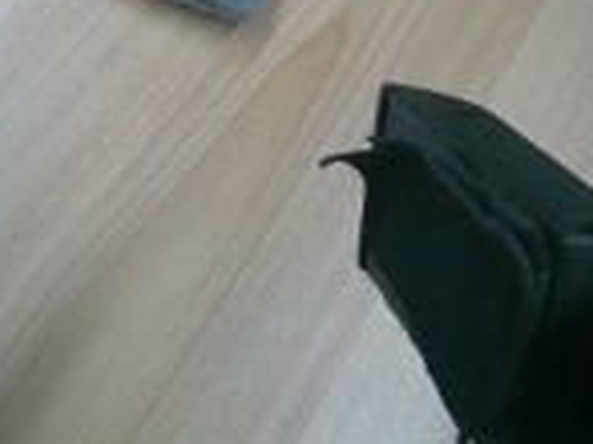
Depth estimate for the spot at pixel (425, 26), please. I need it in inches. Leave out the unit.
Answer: 8.8
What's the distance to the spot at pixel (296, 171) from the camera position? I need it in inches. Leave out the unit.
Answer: 8.0
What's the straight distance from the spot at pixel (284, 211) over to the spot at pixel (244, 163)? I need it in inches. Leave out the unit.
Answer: 0.6
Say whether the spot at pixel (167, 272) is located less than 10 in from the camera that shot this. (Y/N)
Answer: Y
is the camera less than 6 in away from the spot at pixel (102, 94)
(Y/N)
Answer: N
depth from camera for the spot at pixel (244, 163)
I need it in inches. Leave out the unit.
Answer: 7.9
